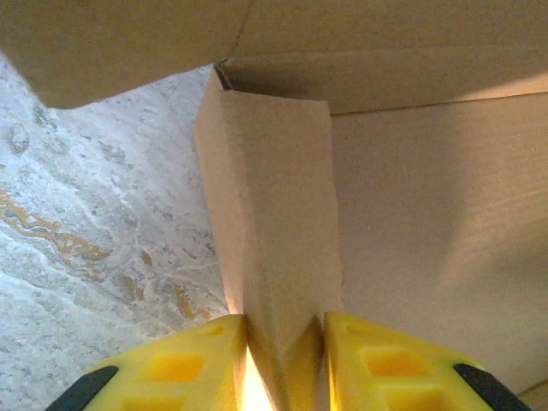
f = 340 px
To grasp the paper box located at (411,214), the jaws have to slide right.
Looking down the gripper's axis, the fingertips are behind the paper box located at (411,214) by 5cm.
